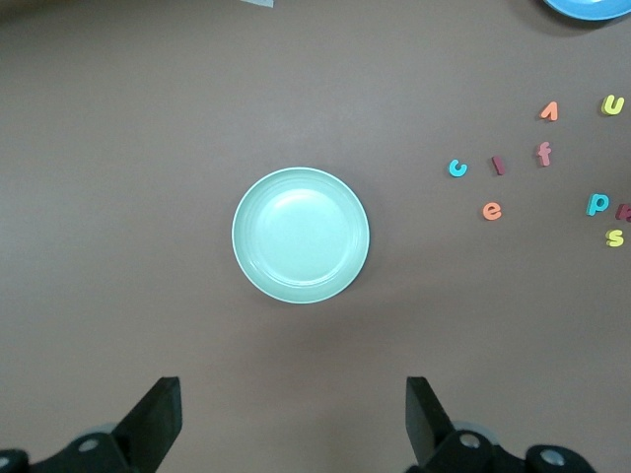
Estimate depth: pixel [175, 180]. Measure in centimetres.

Maybe 57.0cm.

Along the viewing direction, how far away is pixel [100, 348] (centimetres)?

It's about 61.1cm away.

Pixel [536, 198]: more than 20cm from the lens or not?

Yes

Can you tell if pixel [173, 358] is closer to the camera than pixel [487, 51]?

No

what depth is pixel [246, 317] at
Measure in centimetres.

Somewhere near 59.3cm.

